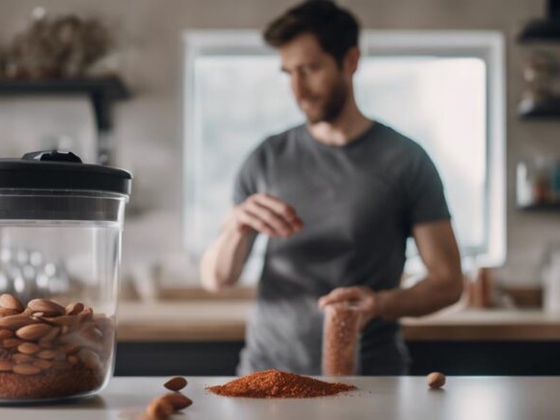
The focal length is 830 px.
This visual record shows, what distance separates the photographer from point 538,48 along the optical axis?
11.1 ft

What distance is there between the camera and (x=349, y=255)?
1841 mm

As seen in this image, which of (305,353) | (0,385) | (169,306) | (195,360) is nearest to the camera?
(0,385)

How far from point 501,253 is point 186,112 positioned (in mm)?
1387

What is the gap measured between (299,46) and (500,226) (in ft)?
5.57

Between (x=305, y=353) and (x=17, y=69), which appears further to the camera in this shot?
(x=17, y=69)

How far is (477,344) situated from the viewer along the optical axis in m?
2.62

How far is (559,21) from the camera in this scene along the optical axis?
313 centimetres

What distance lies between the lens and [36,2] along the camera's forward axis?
3.33 meters

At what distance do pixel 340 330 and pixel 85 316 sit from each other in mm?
564

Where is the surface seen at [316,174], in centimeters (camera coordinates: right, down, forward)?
(8, -8, 191)

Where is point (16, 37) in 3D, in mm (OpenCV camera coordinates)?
(-1036, -678, 3240)

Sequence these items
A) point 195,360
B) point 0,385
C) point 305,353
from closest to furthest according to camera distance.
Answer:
point 0,385 → point 305,353 → point 195,360

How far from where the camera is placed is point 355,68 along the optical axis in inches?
79.4

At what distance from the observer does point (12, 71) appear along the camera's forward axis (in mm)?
3094

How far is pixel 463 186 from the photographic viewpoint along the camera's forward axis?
341 centimetres

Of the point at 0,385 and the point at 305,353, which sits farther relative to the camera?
the point at 305,353

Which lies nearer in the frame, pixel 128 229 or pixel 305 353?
pixel 305 353

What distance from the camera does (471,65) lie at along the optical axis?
3406 millimetres

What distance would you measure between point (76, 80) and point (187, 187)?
2.02ft

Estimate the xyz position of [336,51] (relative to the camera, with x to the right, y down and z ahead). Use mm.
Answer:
(132, -372, 1947)

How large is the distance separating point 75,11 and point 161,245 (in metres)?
1.01

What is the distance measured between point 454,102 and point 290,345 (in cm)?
186
